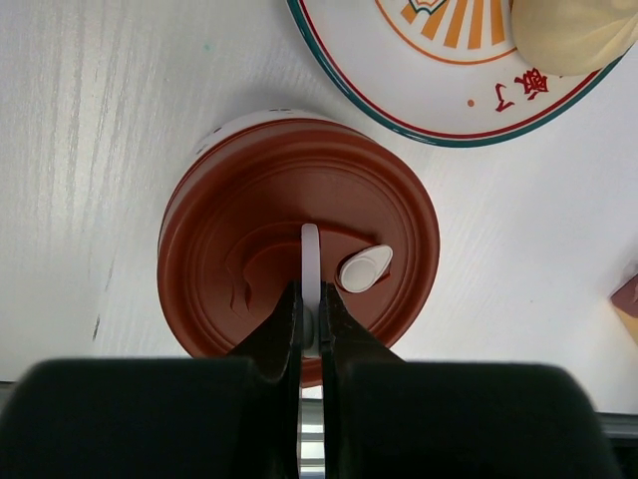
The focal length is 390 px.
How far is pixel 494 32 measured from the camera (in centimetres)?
19.0

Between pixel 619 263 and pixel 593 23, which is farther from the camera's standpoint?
pixel 619 263

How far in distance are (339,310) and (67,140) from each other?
0.143 metres

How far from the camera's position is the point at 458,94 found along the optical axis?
0.194 m

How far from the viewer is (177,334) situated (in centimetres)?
14.6

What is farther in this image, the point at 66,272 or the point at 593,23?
the point at 66,272

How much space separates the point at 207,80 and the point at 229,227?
77mm

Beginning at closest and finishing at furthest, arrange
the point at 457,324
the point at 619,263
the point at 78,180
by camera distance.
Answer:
1. the point at 78,180
2. the point at 457,324
3. the point at 619,263

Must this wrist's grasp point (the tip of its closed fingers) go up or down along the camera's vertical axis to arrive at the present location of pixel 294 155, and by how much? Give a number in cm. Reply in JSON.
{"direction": "up", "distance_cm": 4.8}

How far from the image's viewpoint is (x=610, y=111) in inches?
9.34

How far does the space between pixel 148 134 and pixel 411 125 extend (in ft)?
0.397

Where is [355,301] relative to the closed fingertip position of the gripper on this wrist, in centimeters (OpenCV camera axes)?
(1.7, 0.5, 1.4)

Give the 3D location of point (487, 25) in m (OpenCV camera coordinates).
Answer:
(0.082, -0.106, 0.188)

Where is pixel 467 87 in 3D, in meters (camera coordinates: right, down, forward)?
(0.074, -0.079, 0.195)

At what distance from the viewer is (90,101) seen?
16.2 cm

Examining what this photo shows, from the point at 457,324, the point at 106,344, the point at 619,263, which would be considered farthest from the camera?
the point at 619,263

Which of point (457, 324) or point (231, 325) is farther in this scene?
point (457, 324)

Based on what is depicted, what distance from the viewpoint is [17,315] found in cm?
19.5

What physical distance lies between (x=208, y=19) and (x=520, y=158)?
18.9cm

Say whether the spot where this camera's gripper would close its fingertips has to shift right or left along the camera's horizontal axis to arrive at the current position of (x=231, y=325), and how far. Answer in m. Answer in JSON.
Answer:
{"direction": "left", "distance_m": 0.033}

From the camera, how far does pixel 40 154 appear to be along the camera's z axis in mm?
166

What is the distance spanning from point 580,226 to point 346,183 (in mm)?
224

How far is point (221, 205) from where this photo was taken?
13.1 centimetres

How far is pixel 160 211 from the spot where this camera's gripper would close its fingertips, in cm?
9.4

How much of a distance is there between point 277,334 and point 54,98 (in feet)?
0.474

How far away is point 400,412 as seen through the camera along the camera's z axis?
32 mm

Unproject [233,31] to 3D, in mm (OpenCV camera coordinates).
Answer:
(-37, -90, 165)
